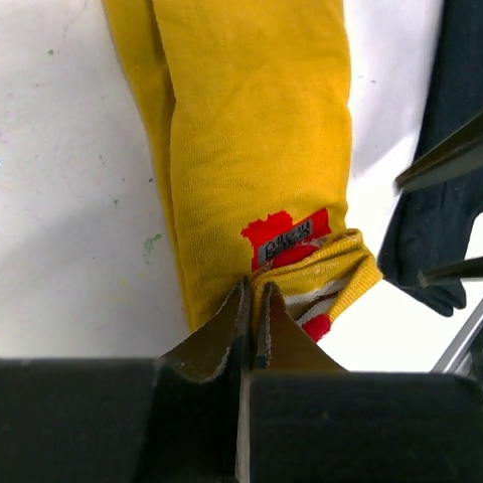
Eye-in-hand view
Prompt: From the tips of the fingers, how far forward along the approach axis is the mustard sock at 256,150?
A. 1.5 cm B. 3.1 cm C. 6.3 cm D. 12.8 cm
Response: B.

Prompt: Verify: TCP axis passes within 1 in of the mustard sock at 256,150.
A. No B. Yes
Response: A.

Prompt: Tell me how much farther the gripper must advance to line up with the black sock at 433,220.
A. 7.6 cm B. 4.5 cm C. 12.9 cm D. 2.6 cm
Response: A.

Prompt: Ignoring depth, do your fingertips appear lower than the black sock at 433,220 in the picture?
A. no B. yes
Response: B.

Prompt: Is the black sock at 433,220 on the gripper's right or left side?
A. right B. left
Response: A.

